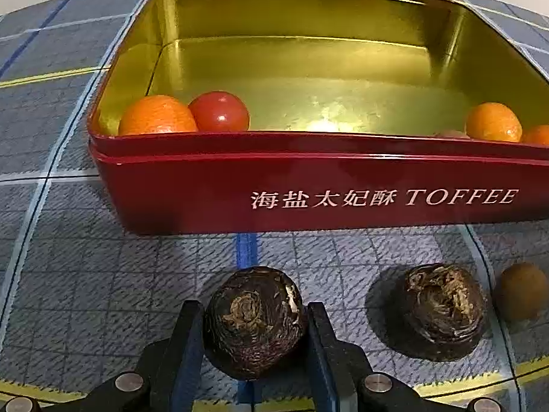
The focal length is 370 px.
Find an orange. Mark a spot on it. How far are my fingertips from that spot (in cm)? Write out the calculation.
Where the fingertips would meet: pixel (250, 312), depth: about 13.1 cm
Orange: pixel (156, 116), depth: about 13.8 cm
Forward = object depth - fingertip depth = 13.8 - 13.1 = 0.7 cm
Right of the fingertips: about -3.7 cm
Down from the fingertips: about -7.3 cm
Distance = sqrt(forward^2 + right^2 + down^2) = sqrt(0.7^2 + (-3.7)^2 + (-7.3)^2) = 8.2 cm
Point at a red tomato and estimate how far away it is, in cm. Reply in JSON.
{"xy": [219, 111], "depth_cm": 16.0}
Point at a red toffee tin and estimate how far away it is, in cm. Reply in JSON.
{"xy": [339, 193], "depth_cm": 13.4}
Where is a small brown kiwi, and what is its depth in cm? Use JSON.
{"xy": [520, 292], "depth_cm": 11.4}
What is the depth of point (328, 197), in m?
0.135
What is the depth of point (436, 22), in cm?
23.9
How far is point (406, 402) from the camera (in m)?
0.068
